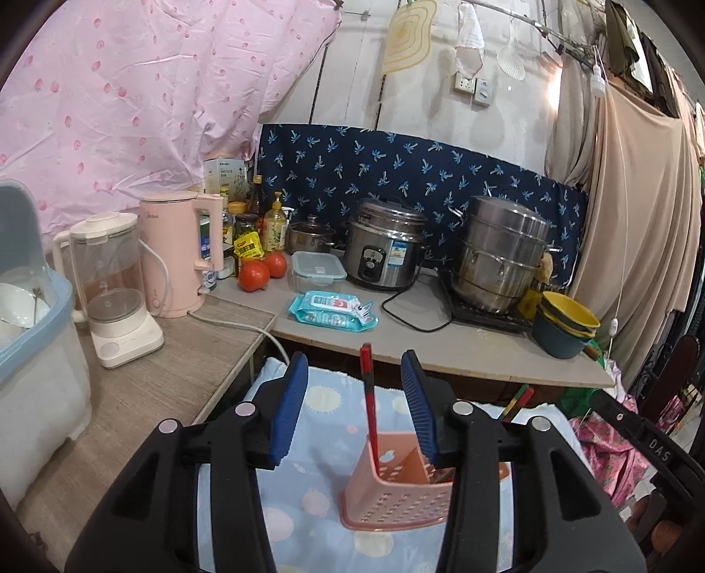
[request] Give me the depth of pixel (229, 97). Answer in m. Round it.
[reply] Approximately 0.66m.
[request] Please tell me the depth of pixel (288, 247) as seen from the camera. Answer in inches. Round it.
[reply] 38in or so.
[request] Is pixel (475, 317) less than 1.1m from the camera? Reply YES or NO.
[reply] YES
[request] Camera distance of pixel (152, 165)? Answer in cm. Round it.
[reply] Approximately 48cm.
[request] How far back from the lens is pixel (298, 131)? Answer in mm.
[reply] I'd estimate 937mm.
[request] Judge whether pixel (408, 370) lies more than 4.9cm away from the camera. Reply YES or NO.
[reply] YES
